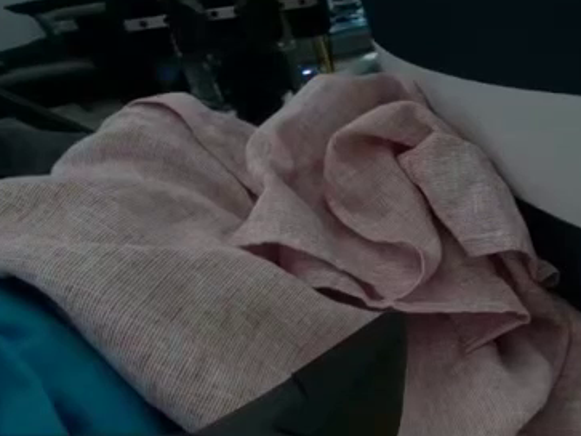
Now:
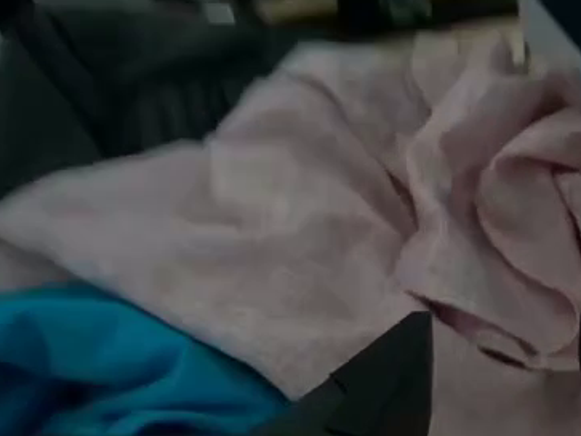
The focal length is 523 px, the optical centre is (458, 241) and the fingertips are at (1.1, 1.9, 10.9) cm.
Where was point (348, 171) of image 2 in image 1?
[197, 179]
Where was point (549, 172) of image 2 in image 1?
[391, 153]
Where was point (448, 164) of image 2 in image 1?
[287, 148]
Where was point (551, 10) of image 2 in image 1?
[394, 53]
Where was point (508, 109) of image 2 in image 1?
[345, 104]
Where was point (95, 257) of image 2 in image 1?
out of view
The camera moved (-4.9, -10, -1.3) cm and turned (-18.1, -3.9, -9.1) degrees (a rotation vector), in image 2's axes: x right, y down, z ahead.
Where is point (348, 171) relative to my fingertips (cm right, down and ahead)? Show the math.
In image 1: (197, 179)
Lens distortion: small
Without the rotation = (197, 179) rotated by (18.1, 3.9, 9.1) degrees = (243, -38)
Disparity in y = -38 - 171 = -209 px
Pixels from centre = -38 - 241 = -279 px
Depth = (focal length · move down - pixels from centre · move ahead) / disparity = (523 · (-10) - (-279) · (-1.3)) / (-209) = (-5230 - 362.7) / (-209) = -5592.7 / (-209) = 26.8 cm
Right of the camera = (x - centre x) · depth / focal length = (348 - 458) · 26.8 / 523 = -5.6 cm
Down from the camera = (y - centre y) · depth / focal length = (171 - 241) · 26.8 / 523 = -3.6 cm
Offset = (right, down, depth) - fingertips = (-5.6, -3.6, 26.8) - (1.1, 1.9, 10.9) = (-6.7, -5.5, 15.9) cm
Would closing now pinch that exact spot? no
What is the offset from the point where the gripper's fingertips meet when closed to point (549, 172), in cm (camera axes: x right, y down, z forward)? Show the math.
In image 1: (391, 153)
Lens distortion: small
Without the rotation = (391, 153) rotated by (18.1, 3.9, 9.1) degrees = (452, -39)
Disparity in y = -39 - 172 = -211 px
Pixels from centre = -39 - 241 = -280 px
Depth = (focal length · move down - pixels from centre · move ahead) / disparity = (523 · (-10) - (-280) · (-1.3)) / (-211) = (-5230 - 364) / (-211) = -5594 / (-211) = 26.5 cm
Right of the camera = (x - centre x) · depth / focal length = (549 - 458) · 26.5 / 523 = 4.6 cm
Down from the camera = (y - centre y) · depth / focal length = (172 - 241) · 26.5 / 523 = -3.5 cm
Offset = (right, down, depth) - fingertips = (4.6, -3.5, 26.5) - (1.1, 1.9, 10.9) = (3.5, -5.4, 15.6) cm
Would closing now pinch that exact spot? no
